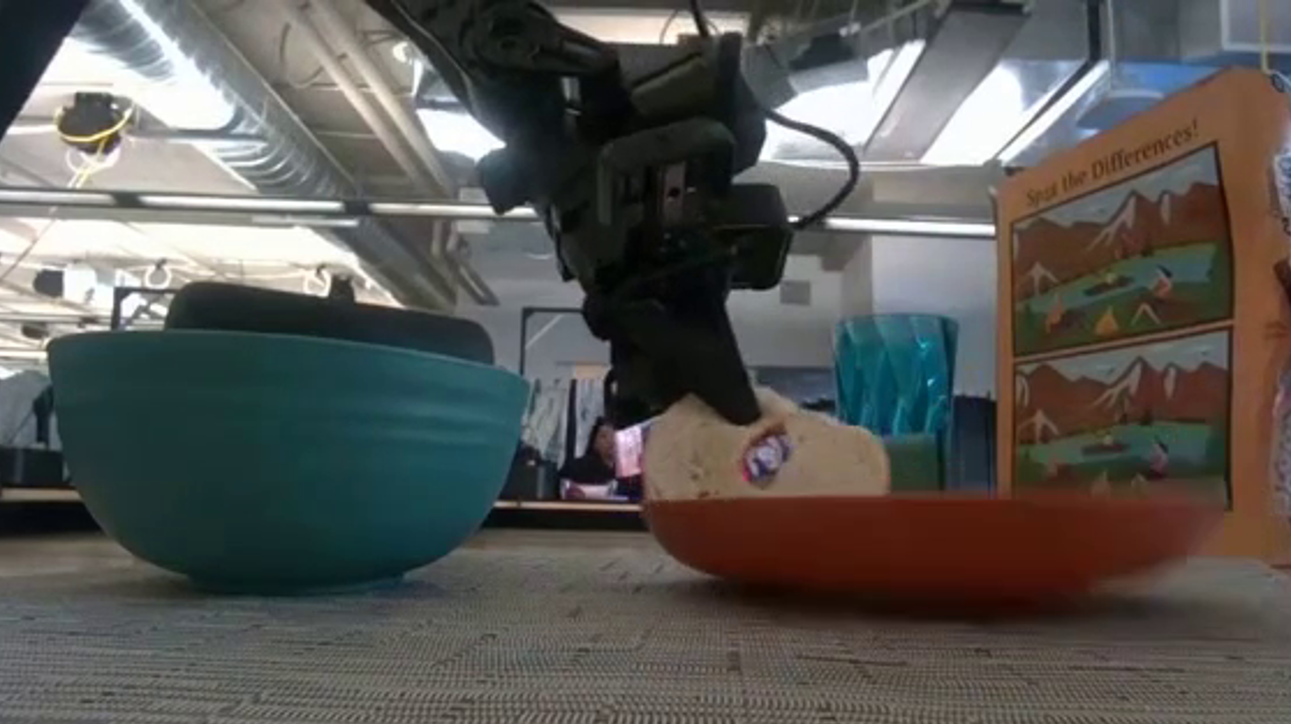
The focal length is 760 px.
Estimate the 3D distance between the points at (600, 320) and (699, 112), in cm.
11.6
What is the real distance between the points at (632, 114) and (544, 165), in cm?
5.7
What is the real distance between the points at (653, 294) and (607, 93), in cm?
14.9
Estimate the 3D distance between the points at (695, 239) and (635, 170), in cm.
5.9
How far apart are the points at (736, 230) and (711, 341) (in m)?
0.076
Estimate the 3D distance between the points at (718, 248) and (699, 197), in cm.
5.7
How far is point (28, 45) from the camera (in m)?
0.403
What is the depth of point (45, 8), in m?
0.402
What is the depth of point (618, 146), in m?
0.289
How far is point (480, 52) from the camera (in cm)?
38.6
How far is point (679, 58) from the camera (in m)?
0.423
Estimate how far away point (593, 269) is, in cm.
35.2
